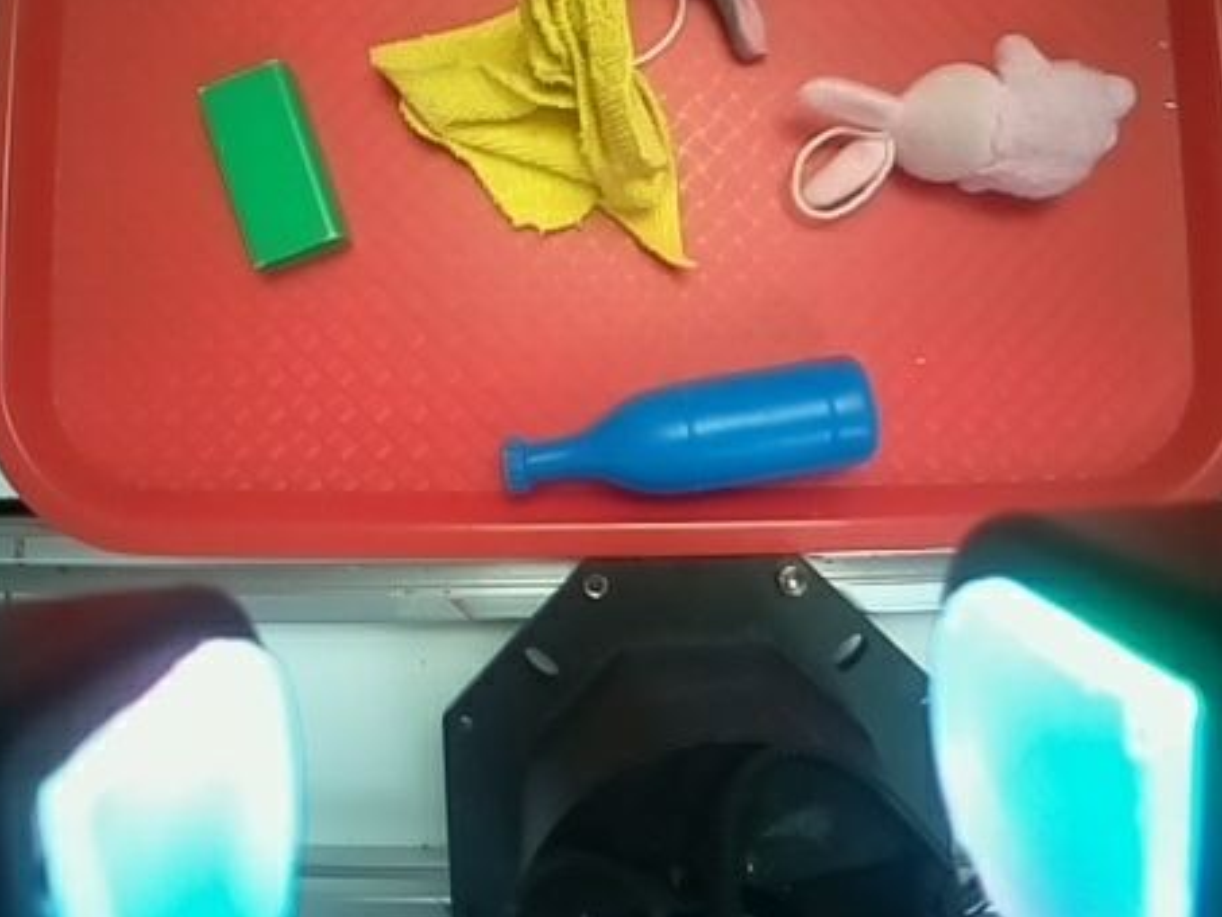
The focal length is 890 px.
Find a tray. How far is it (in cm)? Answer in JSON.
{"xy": [76, 481], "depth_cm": 26.6}
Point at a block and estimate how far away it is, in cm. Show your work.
Position in the image: (273, 168)
Edge pixels: (240, 74), (302, 261)
Size in pixels = sqrt((302 - 240)**2 + (261 - 74)**2) = 197 px
Actual size ~ 6.2 cm
Depth = focal length * actual size / size in pixels = 890 * 6.2 / 197 = 28.0 cm
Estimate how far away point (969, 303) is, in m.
0.277
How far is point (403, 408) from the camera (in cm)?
27.3
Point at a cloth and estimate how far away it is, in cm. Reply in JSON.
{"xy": [551, 87], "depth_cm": 26.0}
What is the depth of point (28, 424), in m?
0.264
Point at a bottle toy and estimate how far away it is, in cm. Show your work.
Position in the image: (705, 430)
Edge pixels: (502, 472), (874, 407)
Size in pixels = sqrt((874 - 502)**2 + (472 - 407)**2) = 378 px
Actual size ~ 10.8 cm
Depth = focal length * actual size / size in pixels = 890 * 10.8 / 378 = 25.4 cm
